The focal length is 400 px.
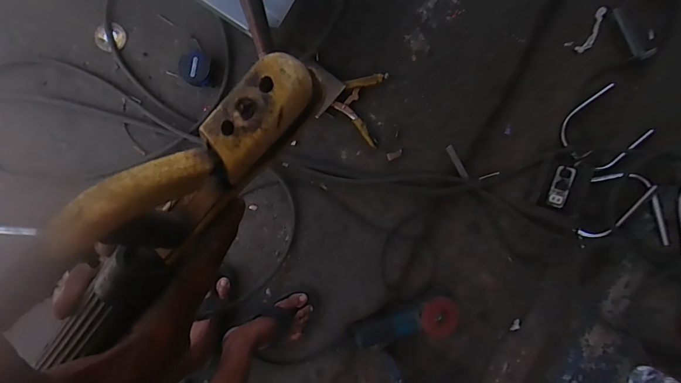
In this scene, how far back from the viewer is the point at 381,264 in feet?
3.421

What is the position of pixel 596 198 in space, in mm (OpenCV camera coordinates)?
(669, 19, 1039)

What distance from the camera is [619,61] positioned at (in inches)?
41.36

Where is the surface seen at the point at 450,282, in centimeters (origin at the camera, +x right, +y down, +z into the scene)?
(31.2, 25.9, 113.2)

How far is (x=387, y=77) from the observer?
96.6cm

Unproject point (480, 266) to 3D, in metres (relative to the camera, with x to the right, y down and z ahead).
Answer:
(0.402, 0.215, 1.146)

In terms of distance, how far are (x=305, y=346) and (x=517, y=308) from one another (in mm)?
614

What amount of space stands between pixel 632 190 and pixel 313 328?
2.831 ft

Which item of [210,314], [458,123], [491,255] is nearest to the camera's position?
[210,314]

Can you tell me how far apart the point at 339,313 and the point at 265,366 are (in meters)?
0.222

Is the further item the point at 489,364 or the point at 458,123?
the point at 489,364

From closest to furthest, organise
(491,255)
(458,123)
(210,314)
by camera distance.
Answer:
(210,314), (458,123), (491,255)

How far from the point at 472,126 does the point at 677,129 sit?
0.463 meters

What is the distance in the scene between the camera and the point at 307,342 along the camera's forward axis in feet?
3.332

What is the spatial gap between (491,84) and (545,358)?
760 mm

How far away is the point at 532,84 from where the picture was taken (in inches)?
41.57

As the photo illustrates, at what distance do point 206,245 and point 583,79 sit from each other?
3.803ft

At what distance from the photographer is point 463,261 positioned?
1.115 m

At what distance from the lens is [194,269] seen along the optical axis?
20.8 centimetres

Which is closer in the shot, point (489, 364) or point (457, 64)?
point (457, 64)

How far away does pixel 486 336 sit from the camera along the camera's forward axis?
3.811ft

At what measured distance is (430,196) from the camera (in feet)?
3.410
